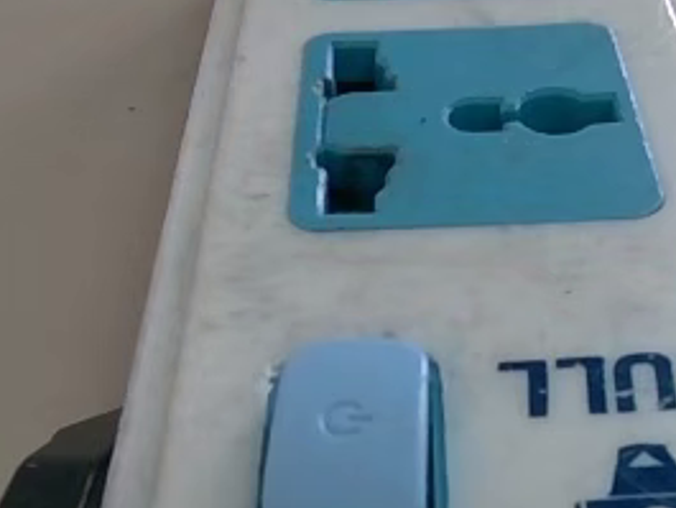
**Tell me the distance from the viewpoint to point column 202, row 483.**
6.7 cm

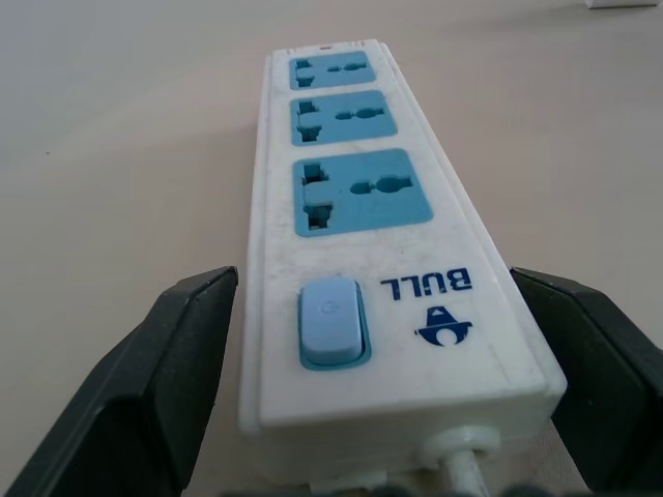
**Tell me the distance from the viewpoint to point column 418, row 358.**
7.1 cm

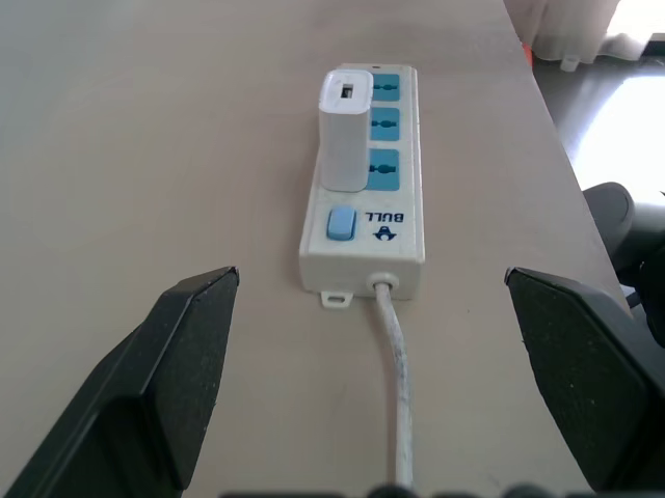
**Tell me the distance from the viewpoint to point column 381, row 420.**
16.9 cm

